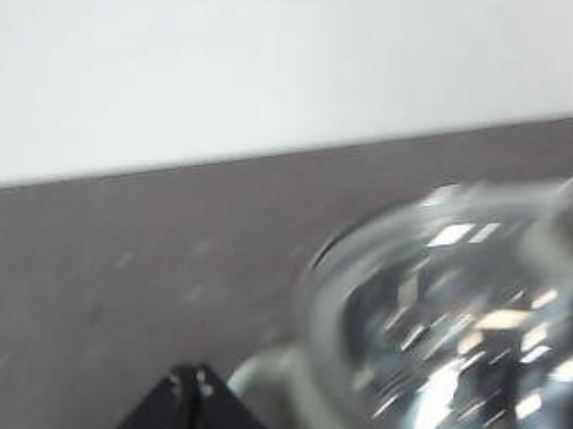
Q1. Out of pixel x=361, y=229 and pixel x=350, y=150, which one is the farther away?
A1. Pixel x=350, y=150 is the more distant one.

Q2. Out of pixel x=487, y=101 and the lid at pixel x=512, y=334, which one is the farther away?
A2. Pixel x=487, y=101 is the more distant one.

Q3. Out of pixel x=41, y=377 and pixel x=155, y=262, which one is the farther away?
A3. Pixel x=155, y=262 is the more distant one.

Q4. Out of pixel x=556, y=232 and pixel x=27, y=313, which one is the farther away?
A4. Pixel x=27, y=313 is the more distant one.

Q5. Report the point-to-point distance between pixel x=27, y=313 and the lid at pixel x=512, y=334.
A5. The distance is about 34 cm.

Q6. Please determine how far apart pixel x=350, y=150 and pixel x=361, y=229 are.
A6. Just about 47 cm.

